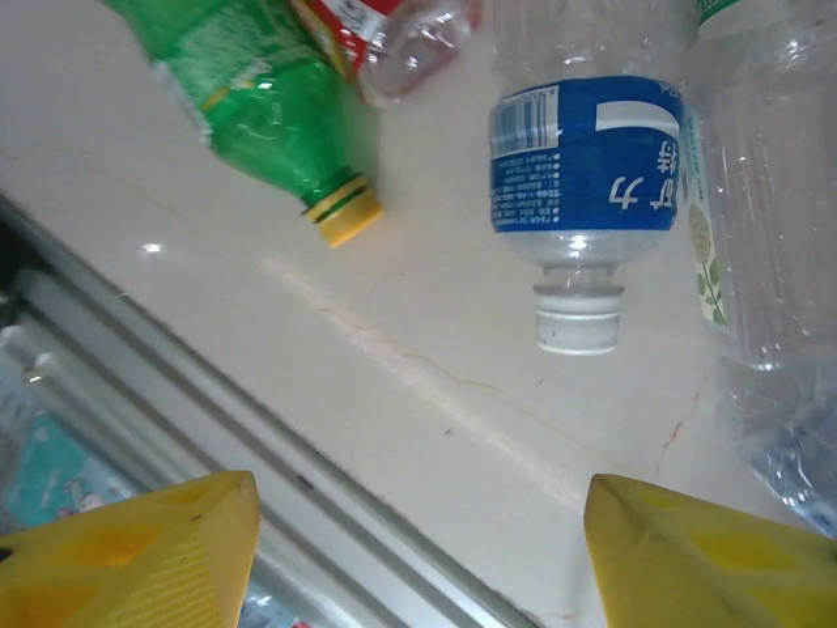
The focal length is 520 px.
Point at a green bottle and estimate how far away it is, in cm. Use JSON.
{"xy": [237, 62], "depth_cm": 18.5}
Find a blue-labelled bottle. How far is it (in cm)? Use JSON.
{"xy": [589, 114], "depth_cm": 15.1}
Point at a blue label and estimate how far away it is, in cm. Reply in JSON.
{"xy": [585, 149], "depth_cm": 15.3}
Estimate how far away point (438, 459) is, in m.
0.25
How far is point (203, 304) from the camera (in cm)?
27.2
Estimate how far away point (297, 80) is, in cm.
19.4
